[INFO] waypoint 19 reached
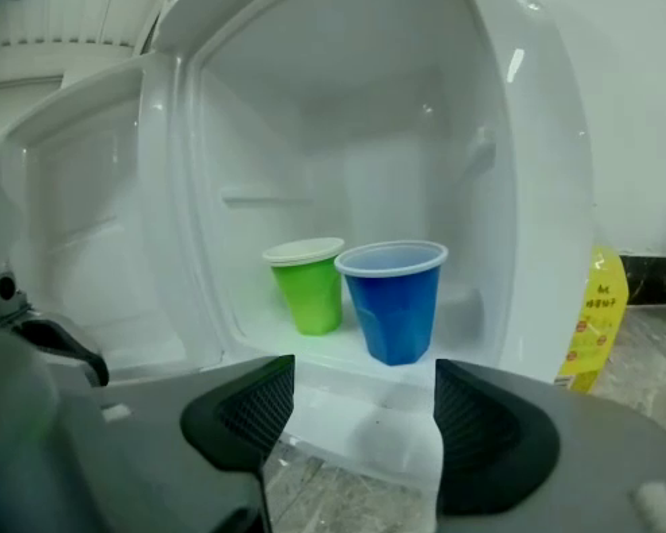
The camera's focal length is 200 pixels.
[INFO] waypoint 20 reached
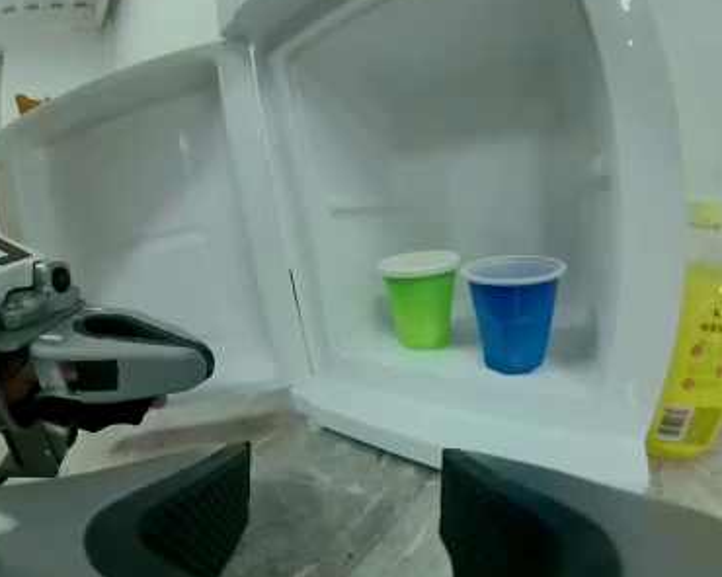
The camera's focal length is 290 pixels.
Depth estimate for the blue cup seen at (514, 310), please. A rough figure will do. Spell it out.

One hundred ninety millimetres

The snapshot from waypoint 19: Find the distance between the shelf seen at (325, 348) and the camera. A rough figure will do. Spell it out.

One hundred sixty-six millimetres

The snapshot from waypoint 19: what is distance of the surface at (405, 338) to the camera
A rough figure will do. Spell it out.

One hundred twenty-four millimetres

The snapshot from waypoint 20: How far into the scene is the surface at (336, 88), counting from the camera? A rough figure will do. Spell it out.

Two hundred eighty-one millimetres

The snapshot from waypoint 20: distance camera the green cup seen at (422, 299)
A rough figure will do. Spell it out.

Two hundred forty-five millimetres

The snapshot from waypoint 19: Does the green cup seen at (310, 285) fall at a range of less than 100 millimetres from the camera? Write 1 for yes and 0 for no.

0

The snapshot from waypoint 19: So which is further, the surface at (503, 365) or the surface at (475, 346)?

The surface at (475, 346)

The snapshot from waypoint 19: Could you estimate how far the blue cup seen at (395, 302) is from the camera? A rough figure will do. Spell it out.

One hundred fourteen millimetres

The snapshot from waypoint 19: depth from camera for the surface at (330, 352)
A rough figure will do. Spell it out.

One hundred fifty-nine millimetres

